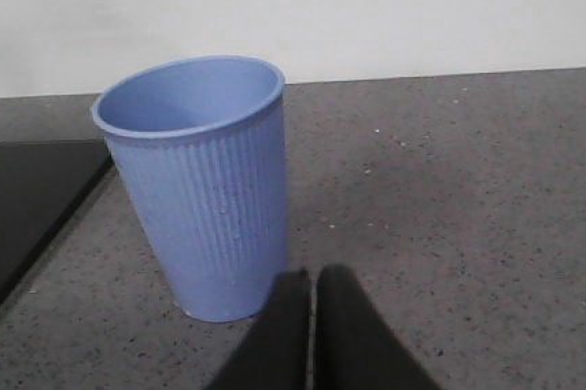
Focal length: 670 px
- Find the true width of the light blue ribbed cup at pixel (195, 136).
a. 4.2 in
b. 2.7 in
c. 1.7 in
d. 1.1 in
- b
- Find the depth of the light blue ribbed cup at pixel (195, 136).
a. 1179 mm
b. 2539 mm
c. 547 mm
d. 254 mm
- d
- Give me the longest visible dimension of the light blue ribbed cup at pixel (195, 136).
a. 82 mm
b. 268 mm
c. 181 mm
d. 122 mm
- d
